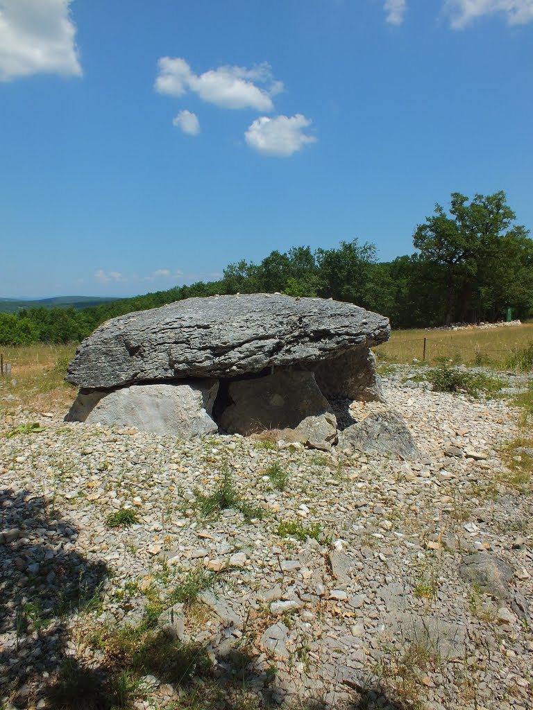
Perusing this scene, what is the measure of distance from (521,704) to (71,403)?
11.6 metres

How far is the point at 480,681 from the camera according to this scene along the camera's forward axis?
402 centimetres

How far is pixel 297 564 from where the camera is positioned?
5504 millimetres

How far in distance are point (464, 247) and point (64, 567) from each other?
4543 cm

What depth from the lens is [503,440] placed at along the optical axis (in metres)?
10.0

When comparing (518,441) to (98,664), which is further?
(518,441)

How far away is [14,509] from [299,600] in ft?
13.4

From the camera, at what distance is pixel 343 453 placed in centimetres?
907

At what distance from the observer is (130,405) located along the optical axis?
9.23 metres

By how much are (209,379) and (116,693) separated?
261 inches

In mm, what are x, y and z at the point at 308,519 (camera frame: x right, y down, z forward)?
(613, 2405, 6504)

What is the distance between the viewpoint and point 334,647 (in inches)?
171

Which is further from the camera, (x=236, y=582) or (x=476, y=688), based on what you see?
(x=236, y=582)

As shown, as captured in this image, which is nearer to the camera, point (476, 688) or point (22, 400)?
point (476, 688)

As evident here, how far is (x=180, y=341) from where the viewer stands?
9.21 metres

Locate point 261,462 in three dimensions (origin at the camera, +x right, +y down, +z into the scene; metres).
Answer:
(-0.08, 1.97, 8.13)

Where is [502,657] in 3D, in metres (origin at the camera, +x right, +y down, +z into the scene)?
(2.28, 2.92, 4.29)

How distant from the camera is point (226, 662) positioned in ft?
13.4

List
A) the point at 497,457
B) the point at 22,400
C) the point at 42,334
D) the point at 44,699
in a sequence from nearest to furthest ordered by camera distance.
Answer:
the point at 44,699 → the point at 497,457 → the point at 22,400 → the point at 42,334

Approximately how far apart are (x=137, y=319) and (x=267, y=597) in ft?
22.6

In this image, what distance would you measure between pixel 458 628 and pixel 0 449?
786cm

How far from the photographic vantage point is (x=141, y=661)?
3994mm

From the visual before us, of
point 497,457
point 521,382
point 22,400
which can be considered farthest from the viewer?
point 521,382
